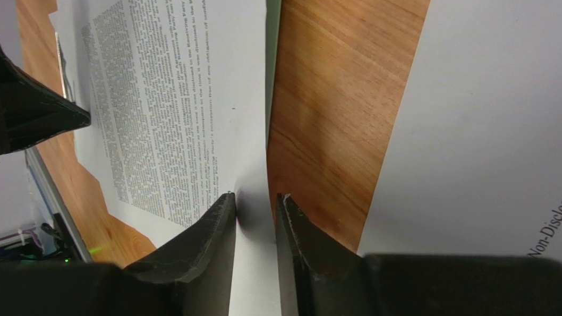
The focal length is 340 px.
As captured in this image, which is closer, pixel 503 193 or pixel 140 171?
pixel 503 193

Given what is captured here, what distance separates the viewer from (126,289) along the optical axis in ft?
0.12

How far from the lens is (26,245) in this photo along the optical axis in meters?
0.78

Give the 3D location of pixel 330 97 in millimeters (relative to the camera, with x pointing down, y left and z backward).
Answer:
(-23, -19, -133)

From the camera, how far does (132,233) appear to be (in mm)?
326

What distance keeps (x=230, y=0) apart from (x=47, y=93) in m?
0.22

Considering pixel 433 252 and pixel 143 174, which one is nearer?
pixel 433 252

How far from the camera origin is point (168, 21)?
192 millimetres

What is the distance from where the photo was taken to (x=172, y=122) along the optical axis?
21.4cm

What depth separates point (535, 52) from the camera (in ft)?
0.29

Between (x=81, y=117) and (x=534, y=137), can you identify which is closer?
(x=534, y=137)

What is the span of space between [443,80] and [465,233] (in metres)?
0.05

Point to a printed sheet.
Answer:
(160,90)

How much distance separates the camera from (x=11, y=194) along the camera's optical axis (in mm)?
710

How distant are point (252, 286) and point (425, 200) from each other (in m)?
0.12

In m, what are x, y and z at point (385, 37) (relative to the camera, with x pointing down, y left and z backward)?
(-0.039, -0.034, -0.114)

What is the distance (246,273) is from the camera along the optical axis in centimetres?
19.6

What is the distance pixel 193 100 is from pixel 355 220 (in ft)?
0.37
